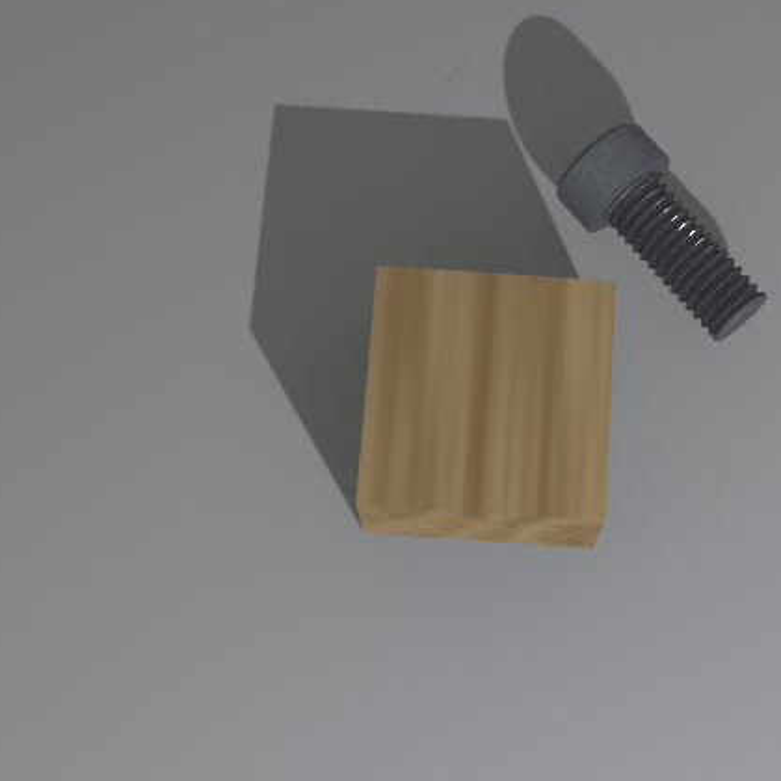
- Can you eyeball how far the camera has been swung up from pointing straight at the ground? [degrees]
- 16°
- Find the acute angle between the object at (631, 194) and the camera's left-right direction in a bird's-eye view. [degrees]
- 51°
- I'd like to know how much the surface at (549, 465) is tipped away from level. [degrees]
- 0°
